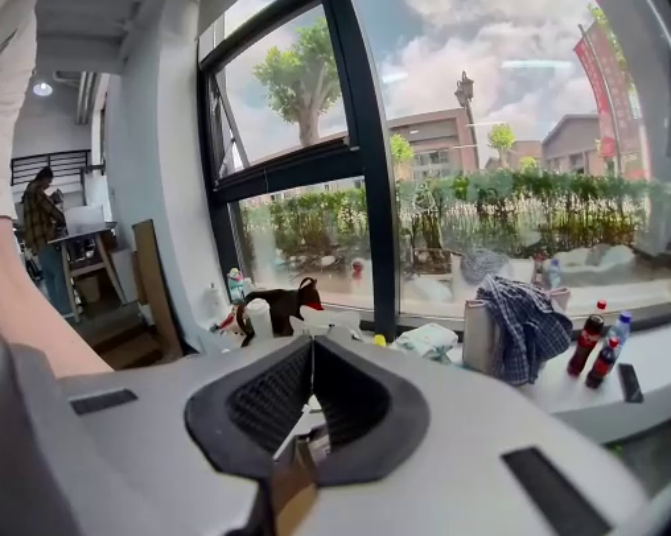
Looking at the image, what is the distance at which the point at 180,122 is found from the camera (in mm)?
686

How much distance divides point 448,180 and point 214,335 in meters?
1.199

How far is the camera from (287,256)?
3.645 feet

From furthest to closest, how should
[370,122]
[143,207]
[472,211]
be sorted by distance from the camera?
[143,207] → [472,211] → [370,122]

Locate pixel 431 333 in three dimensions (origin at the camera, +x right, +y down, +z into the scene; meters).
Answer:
(0.302, 0.210, 0.604)

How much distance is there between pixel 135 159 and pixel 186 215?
0.695 m

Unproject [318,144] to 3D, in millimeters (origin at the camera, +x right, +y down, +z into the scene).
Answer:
(-52, -435, 621)

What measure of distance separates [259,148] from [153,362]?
1.649m

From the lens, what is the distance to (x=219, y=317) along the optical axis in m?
0.985

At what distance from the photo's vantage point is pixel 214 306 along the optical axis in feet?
3.271

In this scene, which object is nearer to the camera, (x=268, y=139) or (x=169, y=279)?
(x=268, y=139)

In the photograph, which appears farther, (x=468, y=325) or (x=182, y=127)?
(x=182, y=127)

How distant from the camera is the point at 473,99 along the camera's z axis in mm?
444

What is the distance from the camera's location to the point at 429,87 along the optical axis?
473 millimetres

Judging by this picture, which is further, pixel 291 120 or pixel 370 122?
pixel 291 120

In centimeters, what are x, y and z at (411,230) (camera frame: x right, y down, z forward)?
(28.6, -13.6, 72.2)

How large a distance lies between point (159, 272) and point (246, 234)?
2.080 feet

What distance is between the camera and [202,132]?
0.805 m

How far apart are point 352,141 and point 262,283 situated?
1047mm

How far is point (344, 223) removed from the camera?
0.885 metres

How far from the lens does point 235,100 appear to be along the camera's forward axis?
77.7 centimetres

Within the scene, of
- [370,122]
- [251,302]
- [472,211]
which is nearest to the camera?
[370,122]

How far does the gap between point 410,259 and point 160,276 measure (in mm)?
1422
